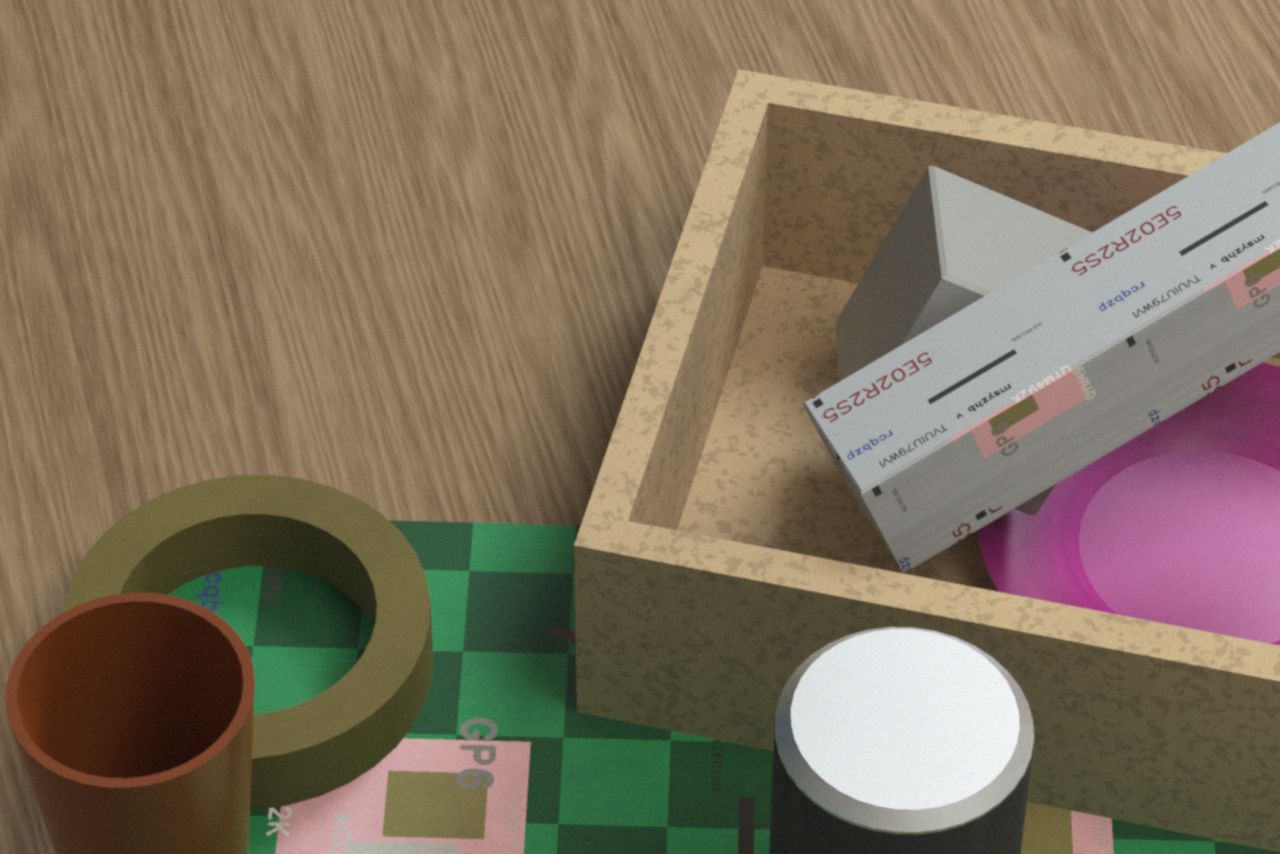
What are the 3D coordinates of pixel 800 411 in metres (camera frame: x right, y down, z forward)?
(0.050, -0.005, 1.266)

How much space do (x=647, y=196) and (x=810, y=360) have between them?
0.094 meters

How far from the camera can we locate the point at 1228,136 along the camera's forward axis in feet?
4.452

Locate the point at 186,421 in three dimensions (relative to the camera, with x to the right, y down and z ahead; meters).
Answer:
(-0.141, -0.002, 1.271)

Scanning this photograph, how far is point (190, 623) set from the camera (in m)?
1.085

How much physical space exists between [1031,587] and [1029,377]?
0.096 m

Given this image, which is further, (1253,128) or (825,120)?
(1253,128)

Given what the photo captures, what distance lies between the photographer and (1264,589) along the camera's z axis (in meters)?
1.213

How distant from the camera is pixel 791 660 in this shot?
3.768 feet

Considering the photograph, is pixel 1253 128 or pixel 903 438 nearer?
pixel 903 438

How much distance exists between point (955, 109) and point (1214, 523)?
5.89 inches

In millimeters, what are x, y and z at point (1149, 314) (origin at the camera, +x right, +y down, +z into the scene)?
(141, -31, 1127)

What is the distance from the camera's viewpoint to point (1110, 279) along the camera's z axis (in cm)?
114.2

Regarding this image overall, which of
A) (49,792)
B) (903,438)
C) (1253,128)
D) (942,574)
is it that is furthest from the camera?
(1253,128)

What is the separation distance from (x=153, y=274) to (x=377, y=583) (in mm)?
174

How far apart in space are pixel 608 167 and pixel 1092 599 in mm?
243

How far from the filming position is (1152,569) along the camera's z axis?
1218 mm

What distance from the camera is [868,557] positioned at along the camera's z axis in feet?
4.024

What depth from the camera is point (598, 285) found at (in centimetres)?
131.1

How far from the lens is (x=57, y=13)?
1.397m

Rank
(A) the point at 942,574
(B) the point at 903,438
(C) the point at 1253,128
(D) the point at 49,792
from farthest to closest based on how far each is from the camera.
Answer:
(C) the point at 1253,128 → (A) the point at 942,574 → (B) the point at 903,438 → (D) the point at 49,792

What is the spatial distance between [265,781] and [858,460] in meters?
0.192
